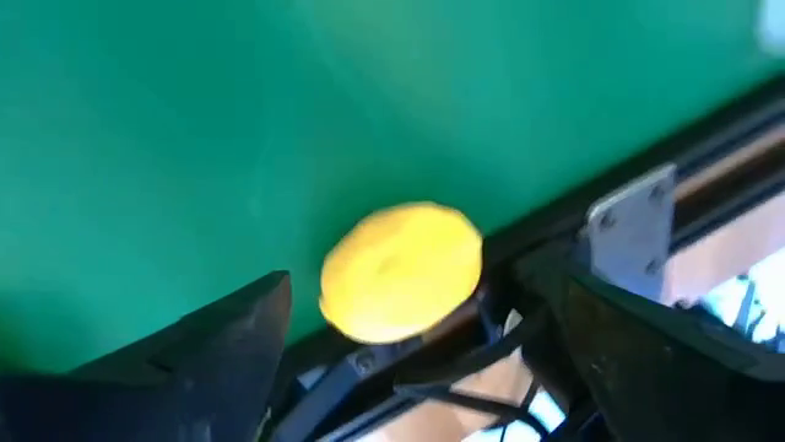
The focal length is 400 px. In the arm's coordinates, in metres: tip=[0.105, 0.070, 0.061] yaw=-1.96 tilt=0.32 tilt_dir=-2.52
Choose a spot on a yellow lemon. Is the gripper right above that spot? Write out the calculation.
Yellow lemon: pixel (401, 270)
Where the gripper would land: (401, 237)
Offset right in the picture ≈ -0.001 m
Offset up in the picture ≈ -0.009 m
Picture right, in the arm's axes = (cos(yaw), sin(yaw)) = (cos(-1.96), sin(-1.96)) = (-0.379, -0.925)
Picture up, in the arm's axes = (-sin(yaw), cos(yaw)) = (0.925, -0.379)
Move = offset right · picture right + offset up · picture up = -0.001 · (-0.379, -0.925) + (-0.009) · (0.925, -0.379) = (-0.008, 0.004) m
Goal = tip + move = (0.105, 0.070) + (-0.008, 0.004) = (0.097, 0.074) m
Length of the move = √((-0.008)² + 0.004²) = 0.009 m
Lined up (within 0.02 m)? 0.009 < 0.02, so yes
